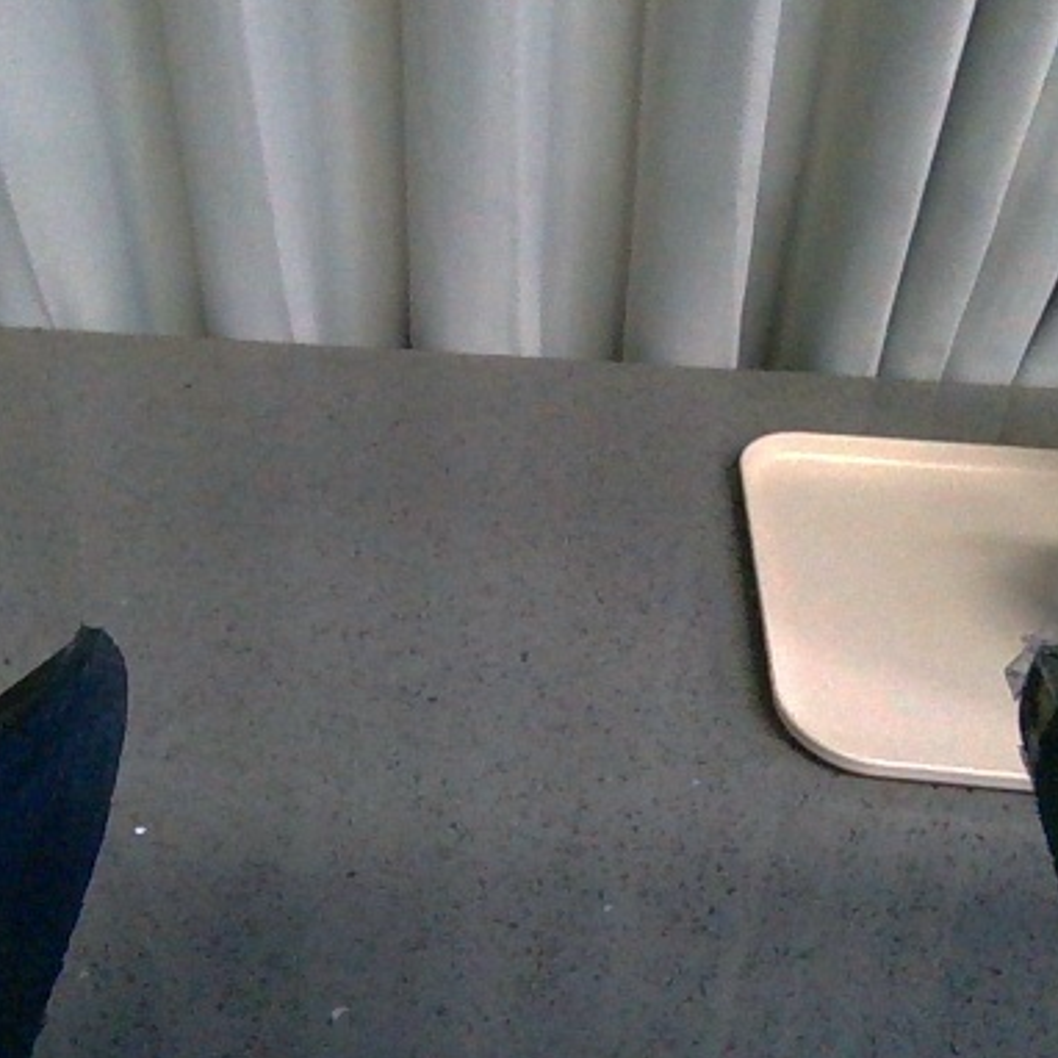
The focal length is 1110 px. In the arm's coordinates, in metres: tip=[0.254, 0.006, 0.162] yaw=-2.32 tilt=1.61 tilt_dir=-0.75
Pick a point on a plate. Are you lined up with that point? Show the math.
Plate: pixel (909, 588)
Where the gripper would land, going straight down: below the picture
Error right in the picture: about 0.195 m
Error up in the picture: about 0.321 m
Picture right, in the arm's axes = (cos(yaw), sin(yaw)) = (cos(-2.32), sin(-2.32)) = (-0.681, -0.732)
Picture up, in the arm's axes = (-sin(yaw), cos(yaw)) = (0.732, -0.681)
Move = error right * picture right + error up * picture up = 0.195 * (-0.681, -0.732) + 0.321 * (0.732, -0.681) = (0.102, -0.361) m
Goal = tip + move = (0.254, 0.006) + (0.102, -0.361) = (0.356, -0.355) m
Distance to move = sqrt(0.102^2 + (-0.361)^2) = 0.375 m
Lined up (within 0.02 m)? 0.375 >= 0.02, so no
